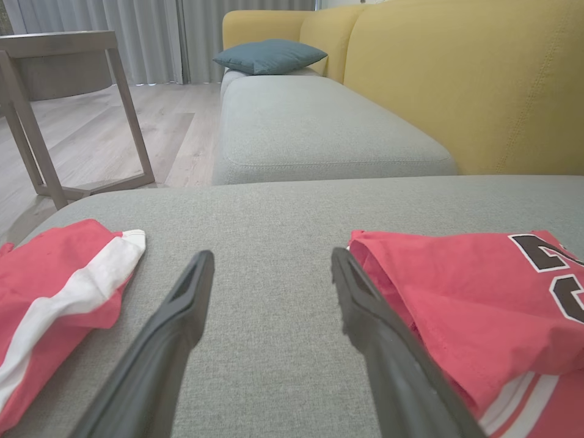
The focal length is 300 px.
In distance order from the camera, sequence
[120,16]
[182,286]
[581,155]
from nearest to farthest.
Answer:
[182,286]
[581,155]
[120,16]

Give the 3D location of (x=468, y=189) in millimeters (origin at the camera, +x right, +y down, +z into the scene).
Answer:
(263, -45, 462)

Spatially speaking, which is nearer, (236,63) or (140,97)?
(236,63)

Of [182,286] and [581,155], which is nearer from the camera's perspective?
[182,286]

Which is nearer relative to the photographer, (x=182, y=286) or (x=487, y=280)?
(x=182, y=286)

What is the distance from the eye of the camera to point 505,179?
1.688ft

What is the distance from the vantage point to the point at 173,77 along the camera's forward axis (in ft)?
11.031

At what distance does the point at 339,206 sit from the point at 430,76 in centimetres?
69.1

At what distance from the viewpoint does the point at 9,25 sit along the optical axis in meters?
2.314

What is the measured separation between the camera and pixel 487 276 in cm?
24.7

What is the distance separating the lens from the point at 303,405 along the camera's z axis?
191 millimetres

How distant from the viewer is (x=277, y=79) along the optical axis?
4.604 feet

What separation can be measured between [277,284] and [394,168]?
0.497m

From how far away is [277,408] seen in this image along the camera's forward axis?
188 mm

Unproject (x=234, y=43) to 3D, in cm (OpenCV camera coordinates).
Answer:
(-49.0, -150.8, 256.5)

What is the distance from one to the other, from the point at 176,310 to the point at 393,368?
0.177ft

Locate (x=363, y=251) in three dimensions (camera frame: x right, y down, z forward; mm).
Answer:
(64, 29, 273)

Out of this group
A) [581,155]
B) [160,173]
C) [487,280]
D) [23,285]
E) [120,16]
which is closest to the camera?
[23,285]

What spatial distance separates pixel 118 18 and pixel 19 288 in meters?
3.874

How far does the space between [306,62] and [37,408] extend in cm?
181.8

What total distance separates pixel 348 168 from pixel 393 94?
581 mm

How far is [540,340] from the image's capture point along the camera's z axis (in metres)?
0.169

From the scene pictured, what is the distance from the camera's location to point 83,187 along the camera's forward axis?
1214mm
